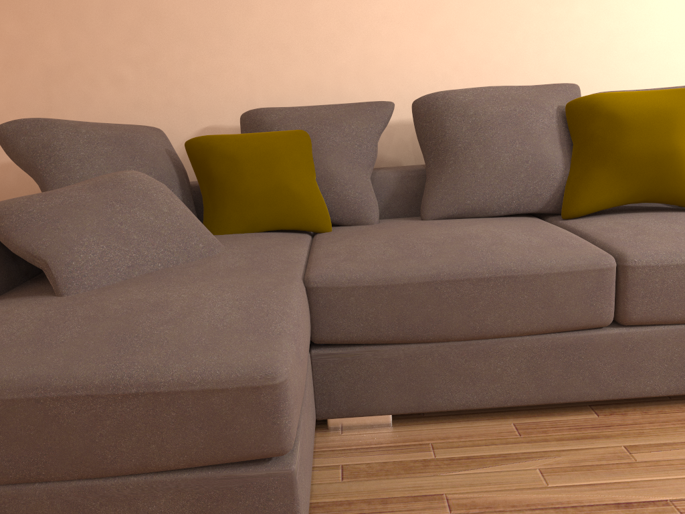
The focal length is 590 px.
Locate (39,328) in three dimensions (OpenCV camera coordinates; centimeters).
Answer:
(-75, 18, 146)

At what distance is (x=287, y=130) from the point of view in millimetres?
2705

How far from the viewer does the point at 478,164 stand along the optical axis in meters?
2.52

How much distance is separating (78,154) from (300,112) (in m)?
1.01

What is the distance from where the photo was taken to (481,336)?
1.91 metres

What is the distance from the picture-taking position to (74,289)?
1.72m

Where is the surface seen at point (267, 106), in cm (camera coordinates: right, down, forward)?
(-40, -80, 314)

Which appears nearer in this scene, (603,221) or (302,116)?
(603,221)

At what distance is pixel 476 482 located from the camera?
1.68m

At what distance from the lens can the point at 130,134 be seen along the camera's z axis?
260 cm

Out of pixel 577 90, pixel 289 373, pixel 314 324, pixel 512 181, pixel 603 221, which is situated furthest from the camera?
pixel 577 90

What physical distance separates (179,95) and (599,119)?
2.06 meters

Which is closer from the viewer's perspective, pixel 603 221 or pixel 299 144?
pixel 603 221

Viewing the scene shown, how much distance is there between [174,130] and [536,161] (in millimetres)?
1862

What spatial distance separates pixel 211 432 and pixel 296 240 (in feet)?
3.97

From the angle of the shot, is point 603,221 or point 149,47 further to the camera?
point 149,47

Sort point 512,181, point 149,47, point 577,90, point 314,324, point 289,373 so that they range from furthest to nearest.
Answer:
point 149,47
point 577,90
point 512,181
point 314,324
point 289,373

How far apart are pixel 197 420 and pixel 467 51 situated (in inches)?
98.3

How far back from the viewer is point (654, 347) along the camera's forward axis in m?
1.93

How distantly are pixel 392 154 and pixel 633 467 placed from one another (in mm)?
1982

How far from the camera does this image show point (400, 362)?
6.34 feet

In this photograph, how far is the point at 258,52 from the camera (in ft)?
10.1

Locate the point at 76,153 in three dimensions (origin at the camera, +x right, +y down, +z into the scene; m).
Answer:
(-1.05, -0.41, 2.35)
